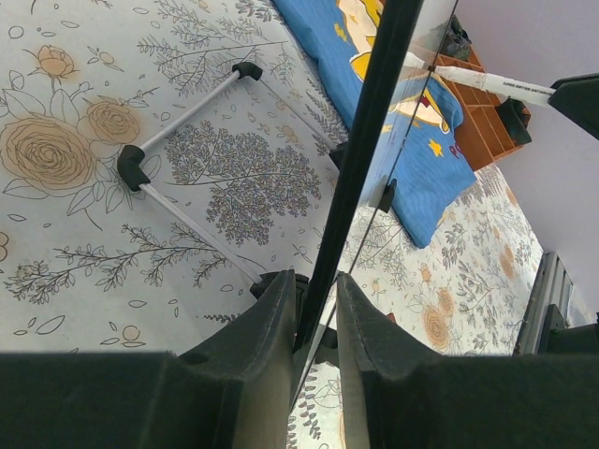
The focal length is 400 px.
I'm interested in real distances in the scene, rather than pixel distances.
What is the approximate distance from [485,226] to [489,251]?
4.3cm

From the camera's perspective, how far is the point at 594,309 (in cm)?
77.8

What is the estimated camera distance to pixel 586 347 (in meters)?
0.491

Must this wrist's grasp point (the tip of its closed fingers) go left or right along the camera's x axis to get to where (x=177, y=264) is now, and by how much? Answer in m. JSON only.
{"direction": "left", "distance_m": 0.071}

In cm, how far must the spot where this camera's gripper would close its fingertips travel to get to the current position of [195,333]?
9.1

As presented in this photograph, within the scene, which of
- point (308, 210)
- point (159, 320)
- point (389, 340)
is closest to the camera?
point (389, 340)

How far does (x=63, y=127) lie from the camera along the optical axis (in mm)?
205

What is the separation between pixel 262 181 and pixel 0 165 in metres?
0.148

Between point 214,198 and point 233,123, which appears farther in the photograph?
point 233,123

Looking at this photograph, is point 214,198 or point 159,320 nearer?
point 159,320

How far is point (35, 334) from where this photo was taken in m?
0.164

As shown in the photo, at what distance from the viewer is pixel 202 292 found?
22.1cm

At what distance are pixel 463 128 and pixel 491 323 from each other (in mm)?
272

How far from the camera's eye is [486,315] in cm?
44.9

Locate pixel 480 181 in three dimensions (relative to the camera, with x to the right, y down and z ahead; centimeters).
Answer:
(29.0, -6.8, 62.5)

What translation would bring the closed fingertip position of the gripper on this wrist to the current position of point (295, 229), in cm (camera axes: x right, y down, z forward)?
(-0.9, -1.6, 14.1)

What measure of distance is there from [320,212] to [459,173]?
0.874 feet

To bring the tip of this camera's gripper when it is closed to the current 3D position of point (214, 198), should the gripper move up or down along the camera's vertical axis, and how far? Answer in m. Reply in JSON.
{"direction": "up", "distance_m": 0.036}

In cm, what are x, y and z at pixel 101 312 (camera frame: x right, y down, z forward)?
(-8.8, 3.9, 18.3)

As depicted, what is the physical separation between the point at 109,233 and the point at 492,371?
0.200 metres

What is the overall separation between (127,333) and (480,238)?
1.555 feet

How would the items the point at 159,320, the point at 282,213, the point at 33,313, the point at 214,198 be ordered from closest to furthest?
1. the point at 33,313
2. the point at 159,320
3. the point at 214,198
4. the point at 282,213

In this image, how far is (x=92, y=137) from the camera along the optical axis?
0.214 metres

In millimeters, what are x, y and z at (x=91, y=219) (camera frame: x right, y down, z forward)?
(-99, -2, 197)

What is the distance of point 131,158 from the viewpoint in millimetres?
216

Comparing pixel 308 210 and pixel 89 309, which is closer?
pixel 89 309

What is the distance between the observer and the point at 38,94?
0.204 metres
